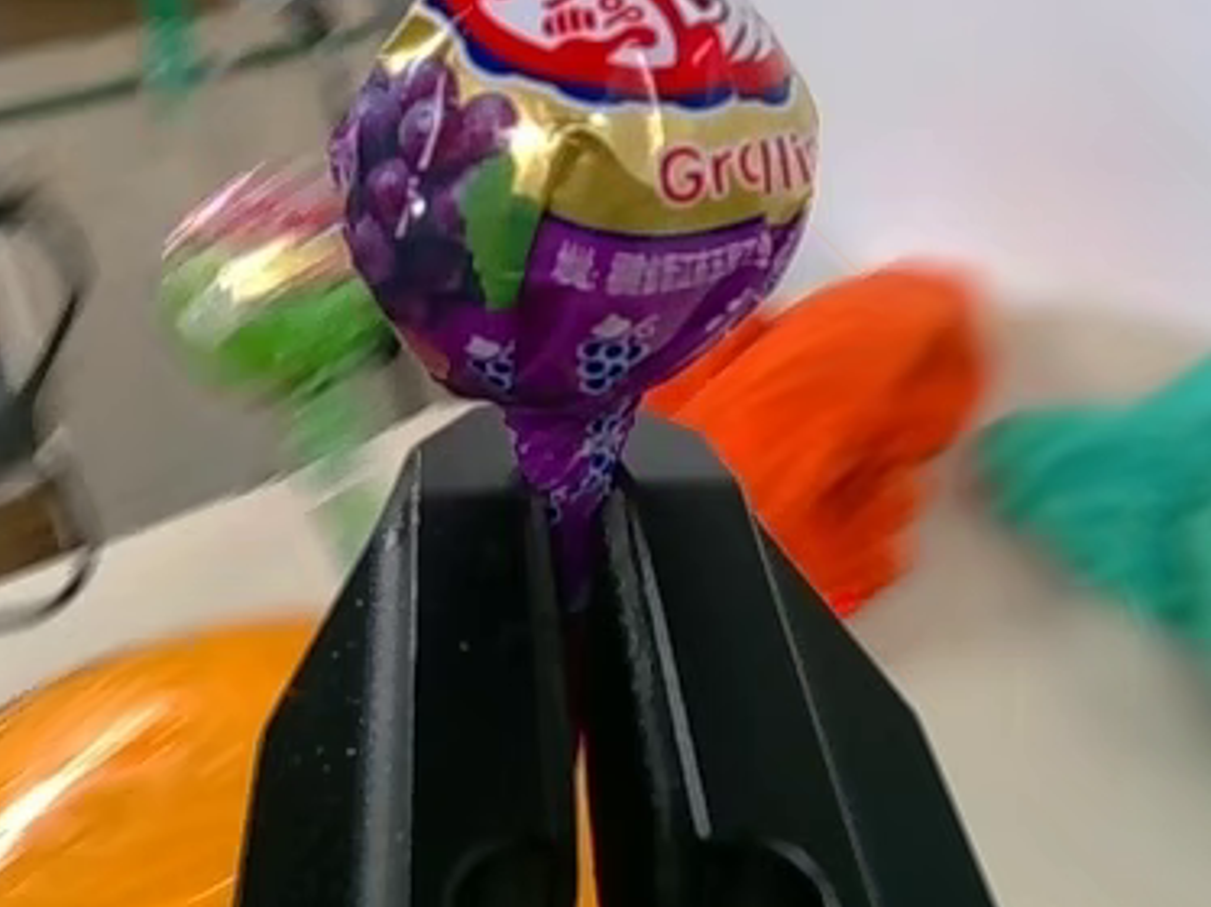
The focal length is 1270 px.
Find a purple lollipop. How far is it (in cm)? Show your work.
Position in the image: (581, 170)
Endpoints: (358, 99), (722, 329)
Span in the image = √((722 − 358)² + (329 − 99)²) = 431 px
Physical span ≈ 2.6 cm
Distance = focal length × physical span ÷ span in the image = 1270 × 2.6 ÷ 431 = 7.7 cm
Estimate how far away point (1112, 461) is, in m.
0.554
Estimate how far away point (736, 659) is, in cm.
6.8
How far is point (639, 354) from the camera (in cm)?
7.4
